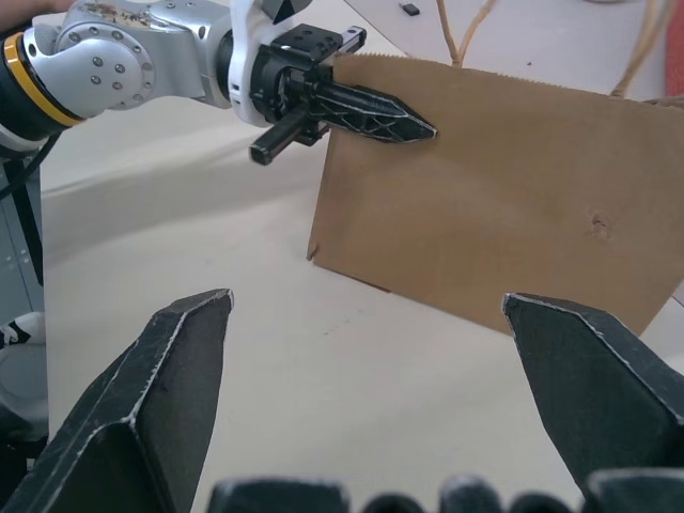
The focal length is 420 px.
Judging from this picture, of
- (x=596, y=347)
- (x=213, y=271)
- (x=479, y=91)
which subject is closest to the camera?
(x=596, y=347)

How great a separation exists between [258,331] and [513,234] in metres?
0.16

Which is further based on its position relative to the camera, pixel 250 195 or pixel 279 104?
pixel 250 195

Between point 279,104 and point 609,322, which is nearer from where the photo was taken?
point 609,322

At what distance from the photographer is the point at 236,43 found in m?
0.23

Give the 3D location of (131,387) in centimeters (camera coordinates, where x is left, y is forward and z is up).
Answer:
(3.0, 6.1, -1.9)

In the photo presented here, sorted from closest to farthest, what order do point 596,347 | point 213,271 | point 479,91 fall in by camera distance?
point 596,347, point 479,91, point 213,271

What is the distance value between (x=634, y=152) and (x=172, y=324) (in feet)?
0.70

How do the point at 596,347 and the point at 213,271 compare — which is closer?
the point at 596,347

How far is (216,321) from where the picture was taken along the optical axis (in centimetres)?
9.3

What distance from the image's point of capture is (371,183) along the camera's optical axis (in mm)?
256

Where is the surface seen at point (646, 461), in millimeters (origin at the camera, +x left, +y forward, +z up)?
(-44, 60, -29)

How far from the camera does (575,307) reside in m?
0.08

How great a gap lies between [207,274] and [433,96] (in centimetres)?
18.6

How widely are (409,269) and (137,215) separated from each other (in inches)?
8.43

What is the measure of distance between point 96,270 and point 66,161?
0.13 meters

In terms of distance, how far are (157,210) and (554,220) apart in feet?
0.91

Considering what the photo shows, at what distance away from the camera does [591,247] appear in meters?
0.22

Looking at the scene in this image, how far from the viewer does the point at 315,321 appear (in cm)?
27.5

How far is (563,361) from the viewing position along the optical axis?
79mm

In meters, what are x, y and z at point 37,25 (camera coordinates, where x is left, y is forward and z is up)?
(0.166, 0.233, 0.130)

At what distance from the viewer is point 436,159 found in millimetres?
234

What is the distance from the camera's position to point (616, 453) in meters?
0.07
